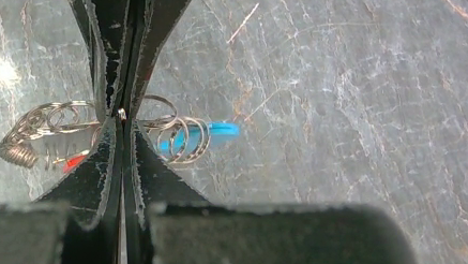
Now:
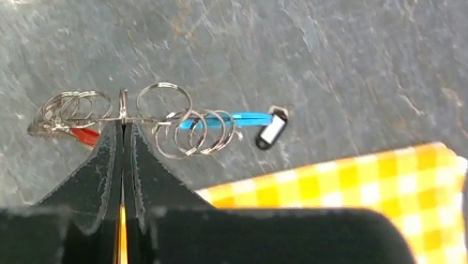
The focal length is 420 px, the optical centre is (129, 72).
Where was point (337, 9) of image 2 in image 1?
[395, 118]
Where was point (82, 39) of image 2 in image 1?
[146, 105]
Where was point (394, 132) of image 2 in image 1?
[457, 259]
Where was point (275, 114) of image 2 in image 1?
hidden
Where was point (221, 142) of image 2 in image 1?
hidden
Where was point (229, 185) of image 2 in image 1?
out of view
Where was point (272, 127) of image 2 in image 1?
hidden
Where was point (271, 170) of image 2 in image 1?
out of view
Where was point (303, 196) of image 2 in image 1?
out of view
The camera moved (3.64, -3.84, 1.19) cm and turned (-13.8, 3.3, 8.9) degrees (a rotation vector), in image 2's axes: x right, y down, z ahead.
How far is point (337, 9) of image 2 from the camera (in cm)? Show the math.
In image 1: (395, 118)
Lens distortion: small
Corrected for the turn = (395, 118) rotated by (13.8, -3.3, -8.9) degrees = (362, -22)
Disparity in y = -22 - 9 = -31 px
Pixels from centre = -22 - 72 = -94 px
Depth = (focal length · move down - pixels from centre · move ahead) / disparity = (420 · (-3.84) - (-94) · 1.19) / (-31) = (-1612.8 - (-111.86)) / (-31) = -1500.94 / (-31) = 48.4 cm
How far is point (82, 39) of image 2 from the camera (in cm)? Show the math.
In image 1: (146, 105)
Lens distortion: small
Corrected for the turn = (146, 105) rotated by (13.8, -3.3, -8.9) degrees = (119, 2)
Disparity in x = 119 - 82 = 37 px
Pixels from centre = 119 - 129 = -10 px
Depth = (focal length · move right - pixels from centre · move ahead) / disparity = (420 · 3.64 - (-10) · 1.19) / 37 = (1528.8 - (-11.9)) / 37 = 1540.7 / 37 = 41.6 cm
